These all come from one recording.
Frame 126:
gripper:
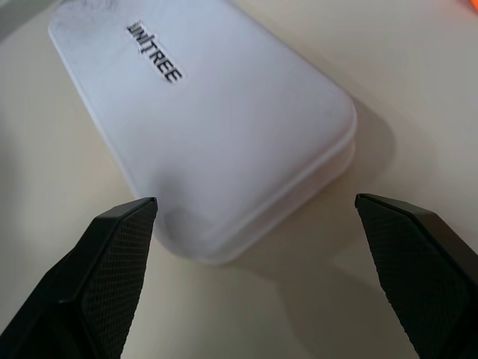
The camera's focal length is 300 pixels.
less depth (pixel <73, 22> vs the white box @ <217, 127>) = the white box @ <217, 127>
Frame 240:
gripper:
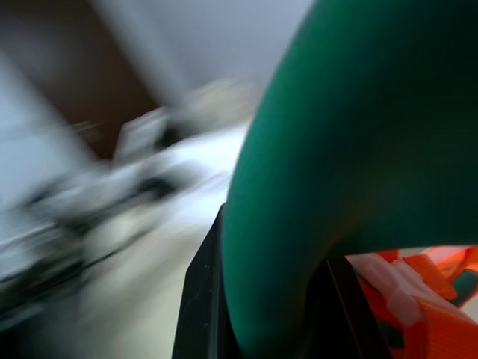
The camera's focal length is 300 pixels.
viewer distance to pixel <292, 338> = 6.3 centimeters
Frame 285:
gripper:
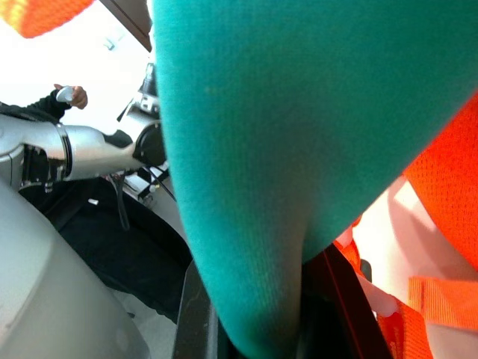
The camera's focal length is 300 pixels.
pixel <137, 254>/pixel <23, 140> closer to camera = pixel <23, 140>
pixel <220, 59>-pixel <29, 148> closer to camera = pixel <220, 59>
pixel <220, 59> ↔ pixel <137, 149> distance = 33.0 centimeters
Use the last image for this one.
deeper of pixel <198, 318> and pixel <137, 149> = pixel <137, 149>
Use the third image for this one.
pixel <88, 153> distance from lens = 32.2 centimeters
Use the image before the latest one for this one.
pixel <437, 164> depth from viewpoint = 5.7 centimeters
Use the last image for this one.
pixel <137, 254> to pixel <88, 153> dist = 64.2 centimeters
